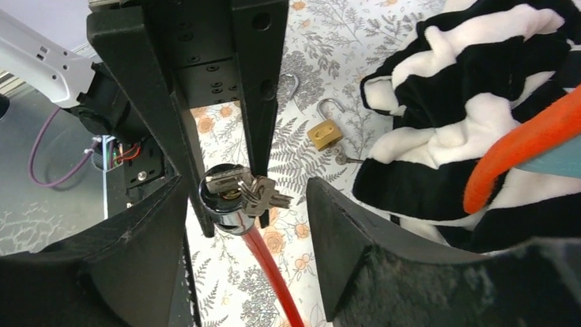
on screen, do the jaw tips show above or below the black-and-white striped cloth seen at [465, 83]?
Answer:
Below.
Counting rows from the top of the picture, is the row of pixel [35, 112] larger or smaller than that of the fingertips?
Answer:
Smaller.
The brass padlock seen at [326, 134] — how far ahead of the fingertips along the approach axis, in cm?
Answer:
20.9cm.
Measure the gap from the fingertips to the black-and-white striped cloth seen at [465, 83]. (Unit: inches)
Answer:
10.8in.
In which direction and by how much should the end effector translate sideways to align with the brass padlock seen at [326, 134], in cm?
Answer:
Right by 10.1cm.
